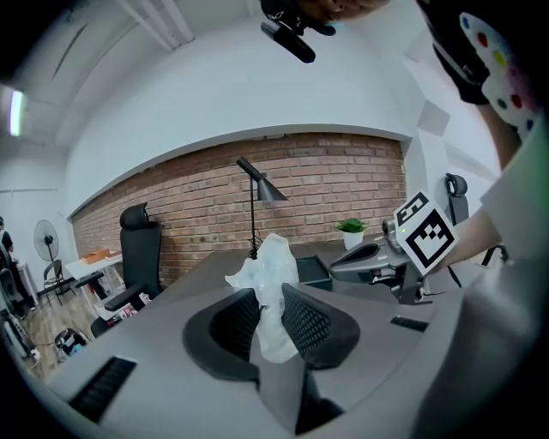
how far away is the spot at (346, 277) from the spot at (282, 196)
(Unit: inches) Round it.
19 inches
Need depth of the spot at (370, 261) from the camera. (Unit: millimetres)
164 millimetres
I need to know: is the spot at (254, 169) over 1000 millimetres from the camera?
no
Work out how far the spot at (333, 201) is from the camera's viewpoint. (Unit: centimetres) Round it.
76 centimetres
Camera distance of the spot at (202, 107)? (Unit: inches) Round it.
23 inches
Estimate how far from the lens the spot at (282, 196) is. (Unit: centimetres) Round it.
61 centimetres
